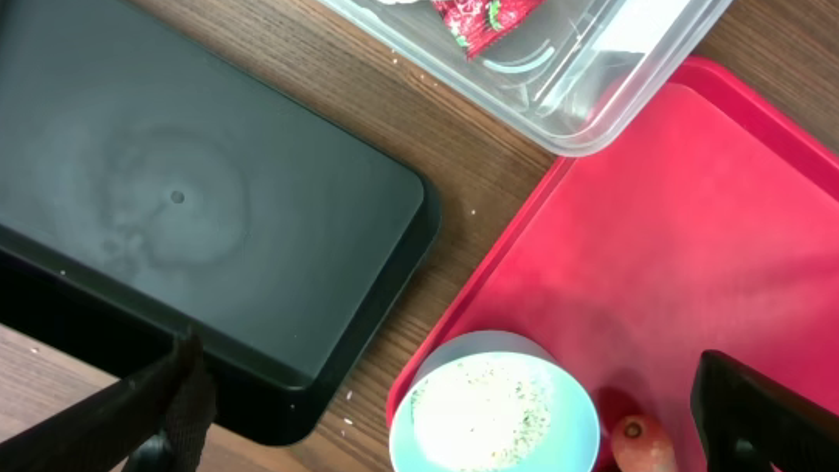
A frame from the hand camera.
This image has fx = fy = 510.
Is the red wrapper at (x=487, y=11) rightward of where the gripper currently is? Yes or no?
yes
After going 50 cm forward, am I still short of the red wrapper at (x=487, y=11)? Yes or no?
no
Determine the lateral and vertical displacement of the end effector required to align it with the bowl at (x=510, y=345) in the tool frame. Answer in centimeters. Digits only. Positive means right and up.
3.4, -13.3
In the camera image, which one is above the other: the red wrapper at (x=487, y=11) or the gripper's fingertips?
the red wrapper at (x=487, y=11)
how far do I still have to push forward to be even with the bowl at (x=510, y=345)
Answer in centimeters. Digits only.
15.5
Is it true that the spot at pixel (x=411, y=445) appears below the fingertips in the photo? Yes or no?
yes
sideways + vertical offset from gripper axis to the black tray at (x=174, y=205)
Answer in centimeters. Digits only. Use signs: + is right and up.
-16.2, -6.0
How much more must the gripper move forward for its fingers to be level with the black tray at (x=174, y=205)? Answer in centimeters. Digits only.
19.0
